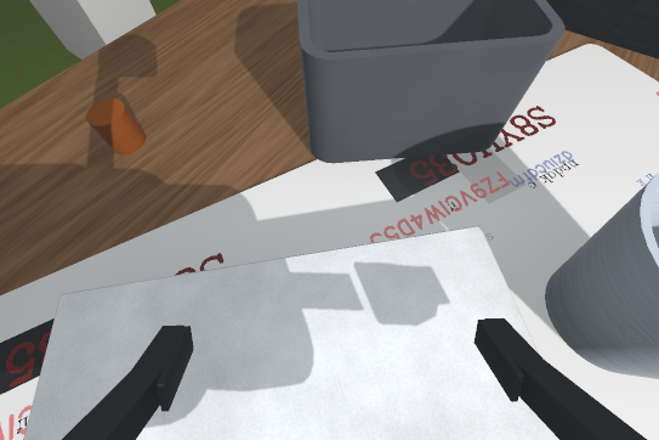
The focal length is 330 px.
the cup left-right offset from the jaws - 10.1 cm to the right.
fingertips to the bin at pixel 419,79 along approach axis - 7.8 cm.
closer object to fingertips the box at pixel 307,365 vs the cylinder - The box.
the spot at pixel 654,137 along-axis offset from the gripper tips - 12.1 cm.
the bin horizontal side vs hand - Right.
